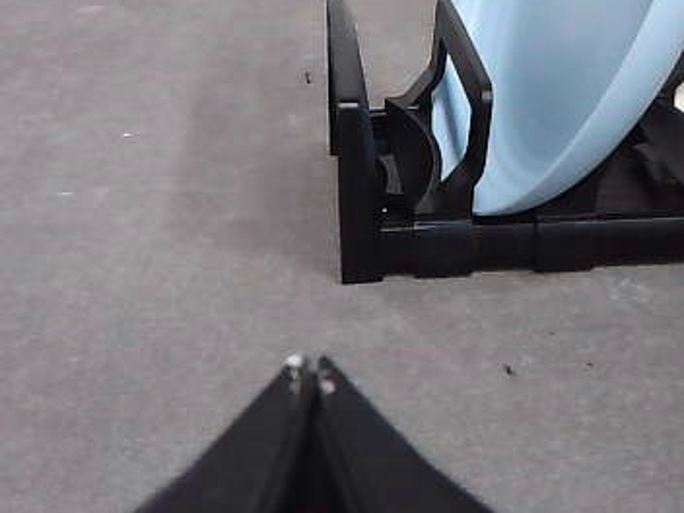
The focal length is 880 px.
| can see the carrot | No |
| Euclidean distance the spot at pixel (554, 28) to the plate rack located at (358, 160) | 120 mm |
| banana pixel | Banana not visible |
